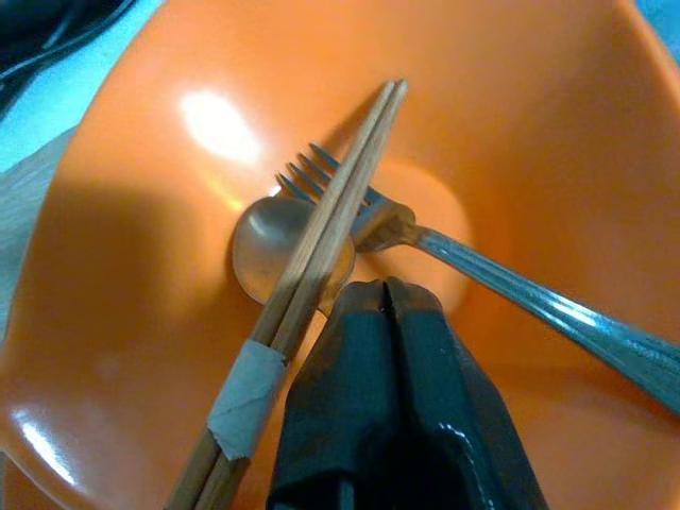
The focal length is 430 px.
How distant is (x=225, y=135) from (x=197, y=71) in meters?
0.024

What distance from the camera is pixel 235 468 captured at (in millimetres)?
85

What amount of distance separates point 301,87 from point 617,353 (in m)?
0.138

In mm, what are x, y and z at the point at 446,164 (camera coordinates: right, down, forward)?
(39, -35, 163)

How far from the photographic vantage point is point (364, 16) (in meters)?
0.157

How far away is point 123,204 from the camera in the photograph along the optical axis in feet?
0.489

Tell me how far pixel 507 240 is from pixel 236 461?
11.0cm

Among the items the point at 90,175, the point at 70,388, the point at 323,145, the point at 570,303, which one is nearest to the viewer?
the point at 570,303

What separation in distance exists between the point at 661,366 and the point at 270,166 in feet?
0.466

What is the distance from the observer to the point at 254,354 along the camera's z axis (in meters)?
0.100

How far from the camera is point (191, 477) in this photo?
8.4 cm

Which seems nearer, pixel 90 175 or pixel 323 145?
pixel 90 175

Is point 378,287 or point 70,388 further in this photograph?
point 70,388

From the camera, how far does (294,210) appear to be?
0.165 metres

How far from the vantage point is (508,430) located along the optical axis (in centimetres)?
6.2

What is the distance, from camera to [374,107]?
15.3cm

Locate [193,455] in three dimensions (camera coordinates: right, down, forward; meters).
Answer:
(-0.030, 0.040, 0.087)

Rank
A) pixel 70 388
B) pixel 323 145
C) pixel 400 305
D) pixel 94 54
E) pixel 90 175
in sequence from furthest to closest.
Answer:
pixel 94 54 > pixel 323 145 > pixel 90 175 > pixel 70 388 > pixel 400 305

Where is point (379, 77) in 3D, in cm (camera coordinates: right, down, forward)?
(1.4, -6.9, 16.5)

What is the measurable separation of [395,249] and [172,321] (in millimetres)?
83

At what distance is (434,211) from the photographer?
0.164 m

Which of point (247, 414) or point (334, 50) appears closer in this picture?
point (247, 414)

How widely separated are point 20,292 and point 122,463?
58mm
